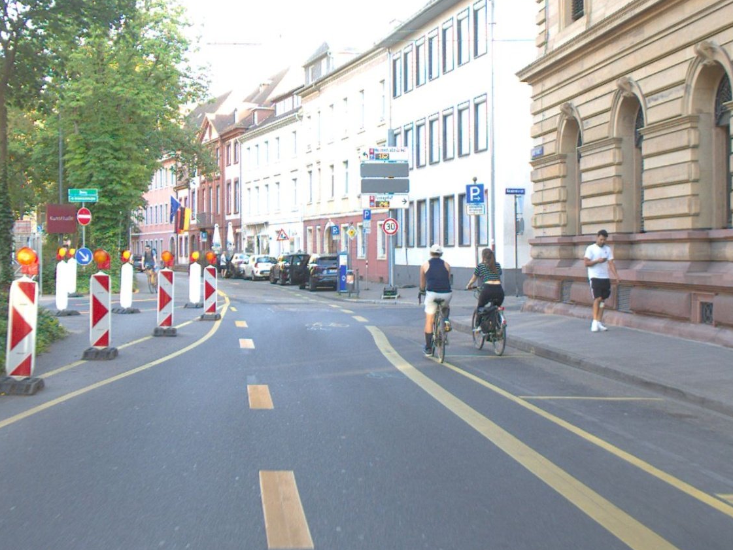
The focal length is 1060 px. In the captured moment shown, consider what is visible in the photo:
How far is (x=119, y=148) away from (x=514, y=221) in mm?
15082

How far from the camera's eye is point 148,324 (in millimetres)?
22078

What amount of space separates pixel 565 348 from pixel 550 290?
26.3ft

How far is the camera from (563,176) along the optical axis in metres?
24.5

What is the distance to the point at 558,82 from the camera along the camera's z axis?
80.5ft

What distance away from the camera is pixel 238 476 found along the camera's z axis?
7.20m

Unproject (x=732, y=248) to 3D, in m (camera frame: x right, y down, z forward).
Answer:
(5.57, -0.38, 16.27)

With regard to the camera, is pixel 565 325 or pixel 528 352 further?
pixel 565 325

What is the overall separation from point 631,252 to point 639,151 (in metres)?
1.91

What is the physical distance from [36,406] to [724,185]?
1172 cm

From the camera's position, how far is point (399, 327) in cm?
2262

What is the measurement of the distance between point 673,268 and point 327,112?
46.4 m

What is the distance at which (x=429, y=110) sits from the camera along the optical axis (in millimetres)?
46596

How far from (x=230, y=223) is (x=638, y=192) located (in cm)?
5690

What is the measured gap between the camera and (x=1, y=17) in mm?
16469

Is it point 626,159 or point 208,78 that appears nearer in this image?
point 626,159

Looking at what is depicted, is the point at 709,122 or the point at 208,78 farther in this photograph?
the point at 208,78

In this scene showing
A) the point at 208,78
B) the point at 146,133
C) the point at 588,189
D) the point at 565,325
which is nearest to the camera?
the point at 565,325

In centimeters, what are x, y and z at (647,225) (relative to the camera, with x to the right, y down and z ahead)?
(519, -88, 1966)

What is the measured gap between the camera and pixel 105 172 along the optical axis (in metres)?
39.2

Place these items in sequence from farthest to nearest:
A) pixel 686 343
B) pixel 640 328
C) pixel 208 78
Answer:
pixel 208 78
pixel 640 328
pixel 686 343

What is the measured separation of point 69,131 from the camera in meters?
47.5

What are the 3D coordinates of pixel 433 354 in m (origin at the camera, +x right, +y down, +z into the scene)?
(1.00, 1.14, 16.08)
